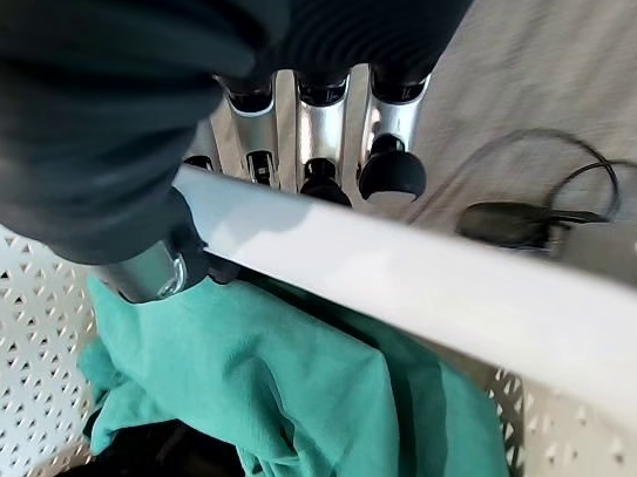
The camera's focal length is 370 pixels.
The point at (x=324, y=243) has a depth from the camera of 8.8 centimeters.
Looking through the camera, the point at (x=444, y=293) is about 8.0 centimeters away.
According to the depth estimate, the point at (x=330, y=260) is 8.8 centimeters from the camera.
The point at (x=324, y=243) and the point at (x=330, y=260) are 0.4 centimeters apart.
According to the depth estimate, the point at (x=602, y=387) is 7.0 centimeters from the camera.
